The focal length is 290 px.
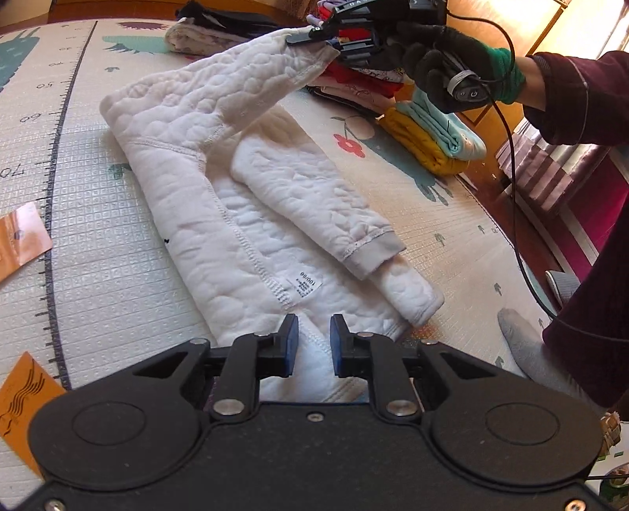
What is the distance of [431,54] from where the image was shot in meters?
0.210

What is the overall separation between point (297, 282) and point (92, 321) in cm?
13.8

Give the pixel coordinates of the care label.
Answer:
[302, 286]

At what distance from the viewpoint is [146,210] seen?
0.189 m

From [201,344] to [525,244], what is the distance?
824 millimetres

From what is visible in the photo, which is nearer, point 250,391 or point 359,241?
point 250,391

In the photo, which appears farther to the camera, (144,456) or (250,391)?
(250,391)

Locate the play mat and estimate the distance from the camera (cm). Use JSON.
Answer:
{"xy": [98, 283], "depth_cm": 14.0}

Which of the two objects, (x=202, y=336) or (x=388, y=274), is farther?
(x=388, y=274)

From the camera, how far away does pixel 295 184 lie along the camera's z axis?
0.772 ft

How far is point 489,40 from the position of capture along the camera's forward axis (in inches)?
35.12

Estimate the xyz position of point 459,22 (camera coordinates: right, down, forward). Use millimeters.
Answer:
(693, -1120, 957)

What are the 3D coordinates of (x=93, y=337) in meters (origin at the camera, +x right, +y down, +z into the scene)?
(-0.123, 0.047, 0.121)

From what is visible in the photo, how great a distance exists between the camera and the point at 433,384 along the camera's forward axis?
74mm

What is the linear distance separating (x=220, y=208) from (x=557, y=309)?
2.464 feet

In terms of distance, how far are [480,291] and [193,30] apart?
0.641 meters

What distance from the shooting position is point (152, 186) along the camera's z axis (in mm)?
180

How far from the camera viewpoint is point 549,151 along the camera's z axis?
0.661 meters

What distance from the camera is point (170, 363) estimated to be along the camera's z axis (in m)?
0.078
